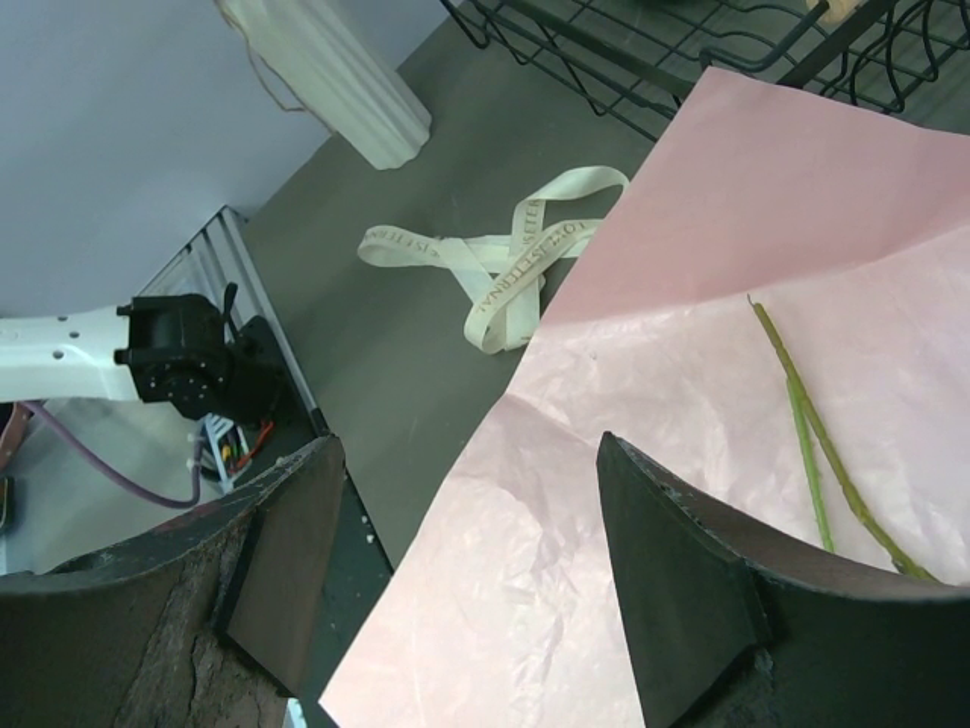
[request] Suppose the cream ribbon near (496, 269) and the thin green stem near (904, 557) swapped positions. From the camera's view, which side of the cream ribbon near (496, 269) would the thin green stem near (904, 557) sit on, right or left?
[reply] Left.
[request] Would the cream ribbon near (496, 269) need a longer hook than the thin green stem near (904, 557) to pull it in to the camera?
[reply] Yes.
[request] Taking horizontal pixel position as a number rising toward the right, does the cream ribbon near (496, 269) score lower than the thin green stem near (904, 557)?
[reply] Yes.
